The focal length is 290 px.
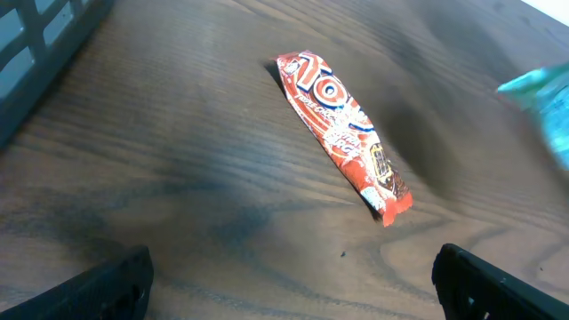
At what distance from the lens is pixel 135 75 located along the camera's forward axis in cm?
20.4

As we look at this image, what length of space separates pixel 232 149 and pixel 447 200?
21.5 centimetres

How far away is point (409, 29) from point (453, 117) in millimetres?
135

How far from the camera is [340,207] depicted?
0.23 m

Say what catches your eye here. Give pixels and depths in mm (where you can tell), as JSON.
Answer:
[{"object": "packet", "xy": [543, 101]}, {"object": "candy bar", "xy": [342, 133], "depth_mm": 234}]

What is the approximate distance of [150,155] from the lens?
187 millimetres

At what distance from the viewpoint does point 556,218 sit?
345mm

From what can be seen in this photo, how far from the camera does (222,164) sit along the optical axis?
0.20 meters

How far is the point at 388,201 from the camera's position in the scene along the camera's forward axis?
231 millimetres

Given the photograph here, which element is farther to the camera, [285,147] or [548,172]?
[548,172]

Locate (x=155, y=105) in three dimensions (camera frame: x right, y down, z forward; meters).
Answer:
(-0.091, -0.039, 0.201)

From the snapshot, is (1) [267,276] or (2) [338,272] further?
(2) [338,272]

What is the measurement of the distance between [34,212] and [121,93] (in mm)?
88

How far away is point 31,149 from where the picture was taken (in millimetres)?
162

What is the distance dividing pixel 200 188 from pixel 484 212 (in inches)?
11.28

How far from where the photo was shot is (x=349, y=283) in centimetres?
20.7

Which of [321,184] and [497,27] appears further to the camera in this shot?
[497,27]

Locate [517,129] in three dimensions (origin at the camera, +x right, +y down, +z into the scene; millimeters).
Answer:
(319, -43, 393)
